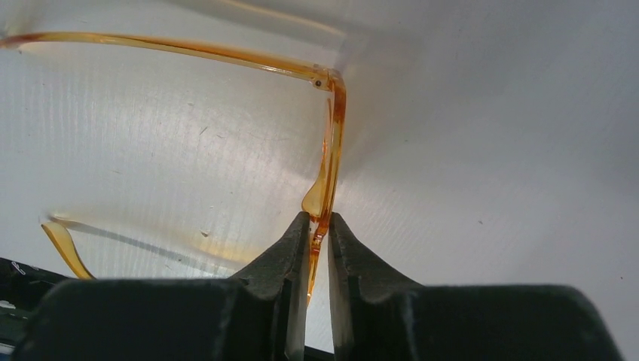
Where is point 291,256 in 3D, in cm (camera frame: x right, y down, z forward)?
(-0.9, 2.2, 9.3)

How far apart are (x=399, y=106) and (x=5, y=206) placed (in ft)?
0.729

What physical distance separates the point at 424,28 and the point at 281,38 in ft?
0.196

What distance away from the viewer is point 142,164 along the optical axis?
0.166m

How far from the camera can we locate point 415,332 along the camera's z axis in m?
0.030

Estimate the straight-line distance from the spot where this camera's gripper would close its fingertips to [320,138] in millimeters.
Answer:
38

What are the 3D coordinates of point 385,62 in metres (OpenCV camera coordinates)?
(0.027, -0.051, 0.140)

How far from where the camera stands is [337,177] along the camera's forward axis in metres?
0.166

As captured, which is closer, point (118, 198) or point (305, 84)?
point (305, 84)

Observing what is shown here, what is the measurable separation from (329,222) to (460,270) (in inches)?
4.05

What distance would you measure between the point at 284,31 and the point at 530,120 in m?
0.119

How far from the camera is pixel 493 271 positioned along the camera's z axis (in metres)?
0.193

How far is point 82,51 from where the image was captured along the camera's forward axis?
0.463 feet

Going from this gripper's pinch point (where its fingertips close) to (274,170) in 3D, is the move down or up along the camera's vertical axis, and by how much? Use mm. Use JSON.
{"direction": "up", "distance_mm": 22}

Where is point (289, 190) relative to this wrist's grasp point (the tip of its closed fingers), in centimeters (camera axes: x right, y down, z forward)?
(-1.5, -1.2, 2.1)

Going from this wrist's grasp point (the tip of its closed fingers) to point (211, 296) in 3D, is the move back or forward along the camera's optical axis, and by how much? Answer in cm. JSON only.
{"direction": "back", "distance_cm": 11.7}

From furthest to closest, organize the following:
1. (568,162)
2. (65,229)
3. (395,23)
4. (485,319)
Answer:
1. (65,229)
2. (568,162)
3. (395,23)
4. (485,319)

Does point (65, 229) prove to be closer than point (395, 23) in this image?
No

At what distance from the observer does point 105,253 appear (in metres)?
0.195

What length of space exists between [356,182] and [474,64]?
0.076 meters

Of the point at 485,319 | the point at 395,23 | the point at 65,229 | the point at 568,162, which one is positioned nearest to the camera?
the point at 485,319

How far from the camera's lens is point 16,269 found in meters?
0.221

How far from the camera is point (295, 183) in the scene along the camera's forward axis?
0.554 ft

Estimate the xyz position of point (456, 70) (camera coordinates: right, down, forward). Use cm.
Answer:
(5.8, -4.8, 14.0)

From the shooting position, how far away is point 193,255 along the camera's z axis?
0.194 meters

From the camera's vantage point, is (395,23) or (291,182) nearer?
(395,23)

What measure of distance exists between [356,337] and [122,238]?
183 millimetres
